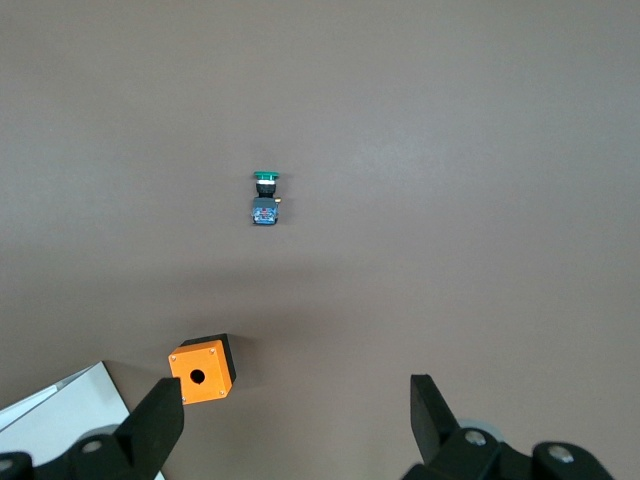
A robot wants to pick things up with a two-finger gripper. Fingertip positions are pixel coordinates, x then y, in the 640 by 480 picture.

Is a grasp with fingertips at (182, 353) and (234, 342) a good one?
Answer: No

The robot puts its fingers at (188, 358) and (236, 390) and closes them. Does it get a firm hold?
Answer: No

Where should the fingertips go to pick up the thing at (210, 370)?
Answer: [[185, 375], [239, 364]]

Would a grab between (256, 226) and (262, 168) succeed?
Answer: Yes

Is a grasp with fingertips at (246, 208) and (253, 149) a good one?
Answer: No

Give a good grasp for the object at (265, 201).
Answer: [[250, 196], [287, 199]]

